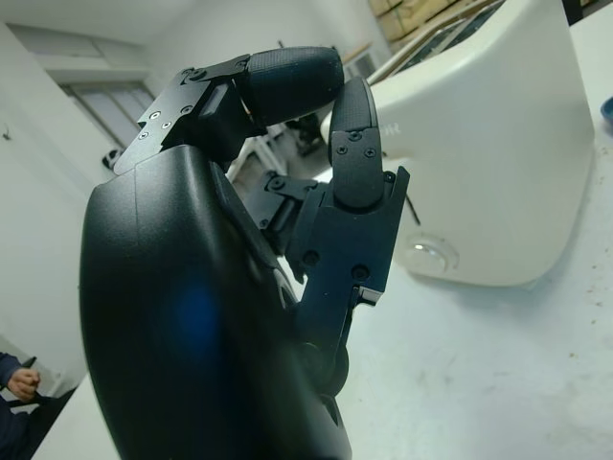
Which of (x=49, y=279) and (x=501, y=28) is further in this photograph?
(x=49, y=279)

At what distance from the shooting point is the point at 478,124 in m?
0.146

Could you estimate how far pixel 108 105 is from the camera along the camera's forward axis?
255.3 centimetres

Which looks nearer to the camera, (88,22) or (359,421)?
(359,421)

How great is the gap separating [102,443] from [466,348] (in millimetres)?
403

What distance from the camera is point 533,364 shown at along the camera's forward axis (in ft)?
0.522

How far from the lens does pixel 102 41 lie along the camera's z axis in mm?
2607

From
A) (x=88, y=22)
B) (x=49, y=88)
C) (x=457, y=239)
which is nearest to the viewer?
(x=457, y=239)

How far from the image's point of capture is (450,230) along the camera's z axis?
0.184 metres

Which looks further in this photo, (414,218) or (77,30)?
(77,30)

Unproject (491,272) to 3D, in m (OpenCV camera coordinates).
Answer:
(0.127, 0.033, 0.187)

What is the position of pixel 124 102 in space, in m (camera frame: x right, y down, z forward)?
(-1.685, -1.159, 2.726)

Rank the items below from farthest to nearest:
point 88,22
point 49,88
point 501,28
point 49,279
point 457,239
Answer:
point 88,22 → point 49,88 → point 49,279 → point 457,239 → point 501,28

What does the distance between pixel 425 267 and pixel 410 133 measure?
0.335 ft

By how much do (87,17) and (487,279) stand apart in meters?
3.324

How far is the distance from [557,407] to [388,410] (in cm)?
9.1

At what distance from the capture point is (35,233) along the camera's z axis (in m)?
1.497

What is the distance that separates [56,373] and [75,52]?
2.434m

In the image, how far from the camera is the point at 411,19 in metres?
1.991

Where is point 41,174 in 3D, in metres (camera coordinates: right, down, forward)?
(-1.495, -0.277, 1.631)

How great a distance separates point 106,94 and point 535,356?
3325 millimetres

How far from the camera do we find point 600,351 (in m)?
0.145

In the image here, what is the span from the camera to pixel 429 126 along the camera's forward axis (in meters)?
0.153
